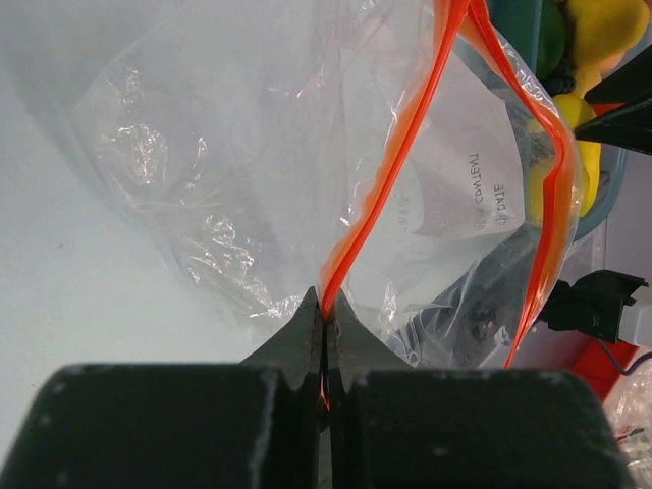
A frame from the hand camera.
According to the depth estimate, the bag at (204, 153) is 10.5 inches from the camera.
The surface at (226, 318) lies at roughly 11.9 inches from the camera.
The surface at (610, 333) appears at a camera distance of 18.0 inches.
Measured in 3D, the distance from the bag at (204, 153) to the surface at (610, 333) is 18.9 inches.
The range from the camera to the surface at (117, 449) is 1.2 inches.
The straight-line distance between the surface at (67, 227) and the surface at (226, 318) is 4.8 inches.
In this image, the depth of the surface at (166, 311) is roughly 10.8 inches.
